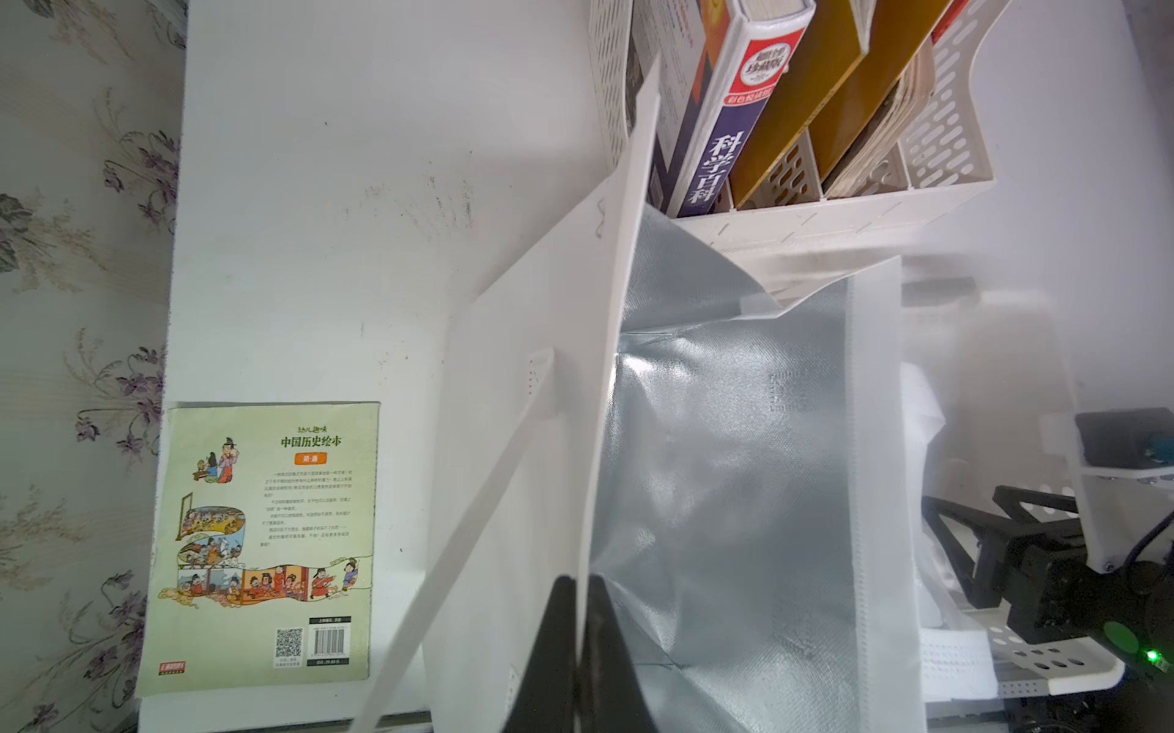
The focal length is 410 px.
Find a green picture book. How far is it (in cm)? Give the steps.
Pixel: (258, 599)
Opposite edges: (154, 545), (372, 554)
Size in the image = √((372 - 154)² + (554 - 545)²) = 218 px
True size ≈ 19.6 cm
Distance = focal length · true size / size in the image = 410 · 19.6 / 218 = 36.9 cm
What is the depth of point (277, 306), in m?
0.408
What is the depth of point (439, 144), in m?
0.438
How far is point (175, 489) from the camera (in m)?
0.379
